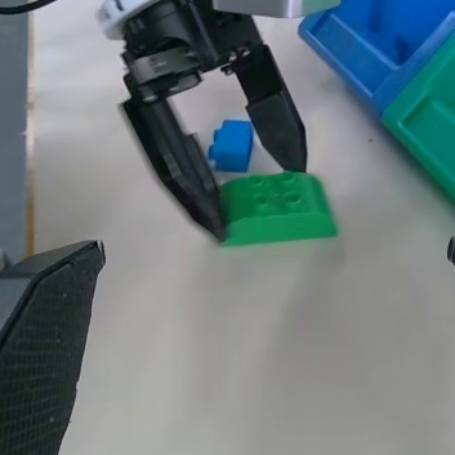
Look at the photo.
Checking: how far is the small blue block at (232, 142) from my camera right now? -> 28.6 centimeters
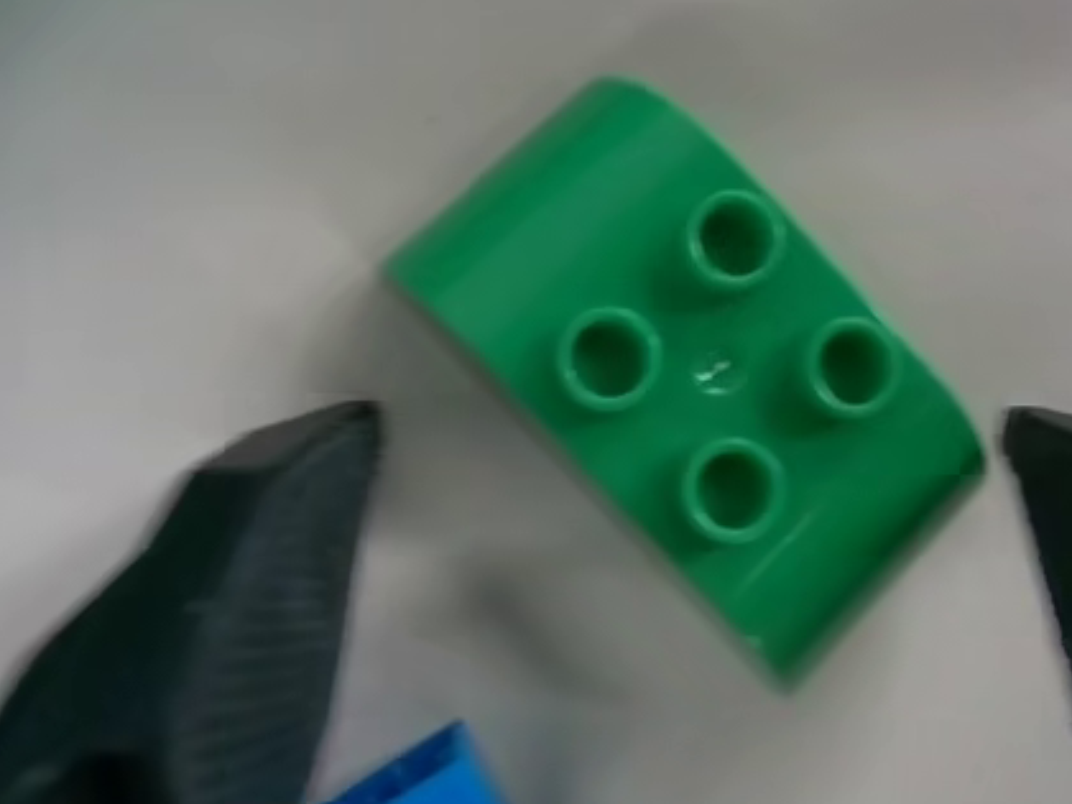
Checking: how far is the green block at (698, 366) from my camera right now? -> 9.8 centimeters
